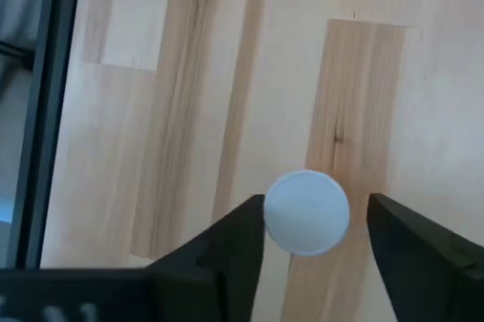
Does the white round cap located at <305, 202> measure less than 1 centimeter from side to side? Answer yes or no. No
Depth to the white round cap located at <305, 202>, please. Approximately 9 centimeters.
